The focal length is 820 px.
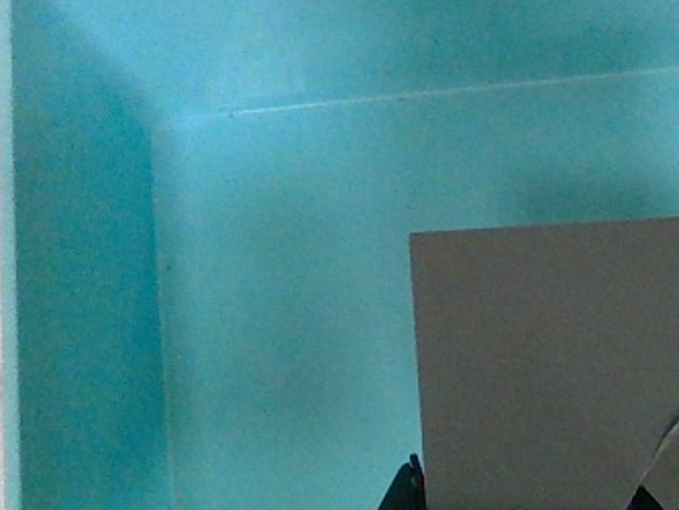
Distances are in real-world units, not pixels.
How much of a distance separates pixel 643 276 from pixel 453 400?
0.082 feet

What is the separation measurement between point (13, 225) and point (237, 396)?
10.8cm

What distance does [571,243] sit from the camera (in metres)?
0.088

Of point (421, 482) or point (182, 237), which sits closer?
point (421, 482)

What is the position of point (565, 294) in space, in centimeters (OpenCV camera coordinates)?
(2.5, 0.4, 8.7)

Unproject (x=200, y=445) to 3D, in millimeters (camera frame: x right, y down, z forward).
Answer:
(-46, 65, 279)

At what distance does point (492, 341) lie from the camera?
87 millimetres

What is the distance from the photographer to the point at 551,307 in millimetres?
87

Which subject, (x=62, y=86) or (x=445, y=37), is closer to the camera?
(x=62, y=86)

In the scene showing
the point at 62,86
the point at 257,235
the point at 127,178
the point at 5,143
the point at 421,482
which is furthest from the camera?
the point at 257,235

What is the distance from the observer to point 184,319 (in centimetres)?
29.2

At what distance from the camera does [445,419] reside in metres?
0.087

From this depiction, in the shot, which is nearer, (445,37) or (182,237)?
(445,37)

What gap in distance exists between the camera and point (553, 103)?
0.310 meters

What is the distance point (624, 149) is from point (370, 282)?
4.35 inches

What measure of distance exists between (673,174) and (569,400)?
0.796 feet

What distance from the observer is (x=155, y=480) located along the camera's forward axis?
26.6 cm

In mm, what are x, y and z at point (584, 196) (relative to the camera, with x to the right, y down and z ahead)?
(92, -22, 299)

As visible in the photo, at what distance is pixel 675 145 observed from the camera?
0.304m

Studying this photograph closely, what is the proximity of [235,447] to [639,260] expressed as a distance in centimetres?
21.3

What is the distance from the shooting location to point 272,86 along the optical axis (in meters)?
0.298

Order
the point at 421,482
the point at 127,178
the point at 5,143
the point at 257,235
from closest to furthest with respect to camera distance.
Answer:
the point at 421,482
the point at 5,143
the point at 127,178
the point at 257,235

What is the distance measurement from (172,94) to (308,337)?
9.8 centimetres
